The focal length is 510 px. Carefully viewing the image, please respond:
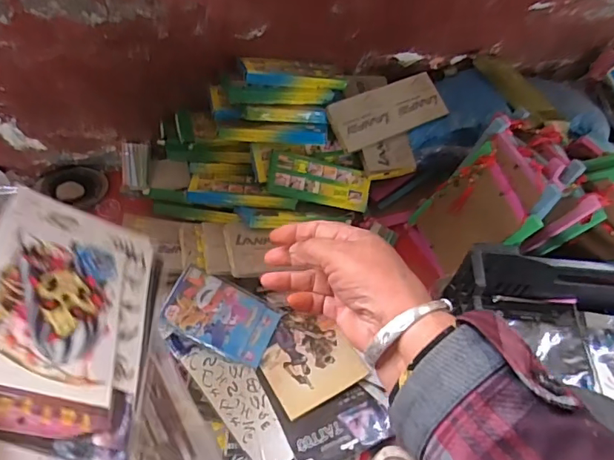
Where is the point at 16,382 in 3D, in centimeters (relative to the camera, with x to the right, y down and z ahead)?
(-23.1, 12.1, 40.4)

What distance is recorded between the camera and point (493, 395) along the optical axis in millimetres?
271

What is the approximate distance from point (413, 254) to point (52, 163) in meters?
0.703

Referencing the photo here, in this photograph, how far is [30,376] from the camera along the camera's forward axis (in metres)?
0.414

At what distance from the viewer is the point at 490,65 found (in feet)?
3.159

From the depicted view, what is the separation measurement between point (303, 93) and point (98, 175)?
0.437 metres

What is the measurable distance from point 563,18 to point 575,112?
0.614 ft

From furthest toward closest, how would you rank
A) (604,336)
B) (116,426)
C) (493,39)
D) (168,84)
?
(493,39) > (168,84) > (604,336) > (116,426)

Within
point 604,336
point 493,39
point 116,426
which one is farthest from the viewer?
point 493,39

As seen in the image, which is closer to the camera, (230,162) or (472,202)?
(472,202)

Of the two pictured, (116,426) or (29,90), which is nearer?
(116,426)

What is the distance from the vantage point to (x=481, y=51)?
3.352 ft

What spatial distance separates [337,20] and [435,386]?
2.406ft

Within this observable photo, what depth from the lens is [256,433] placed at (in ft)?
2.354

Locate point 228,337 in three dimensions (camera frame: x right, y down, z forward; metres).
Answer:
(-0.122, 0.166, 0.787)

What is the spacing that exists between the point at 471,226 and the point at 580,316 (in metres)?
0.228

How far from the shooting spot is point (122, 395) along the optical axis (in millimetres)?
460

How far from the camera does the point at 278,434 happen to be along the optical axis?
721 mm

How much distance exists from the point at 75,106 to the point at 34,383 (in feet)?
2.006

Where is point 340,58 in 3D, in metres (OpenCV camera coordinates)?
(0.062, -0.316, 0.939)

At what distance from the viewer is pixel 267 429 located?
0.723 m

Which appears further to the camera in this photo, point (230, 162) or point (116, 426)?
point (230, 162)

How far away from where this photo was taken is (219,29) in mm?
806
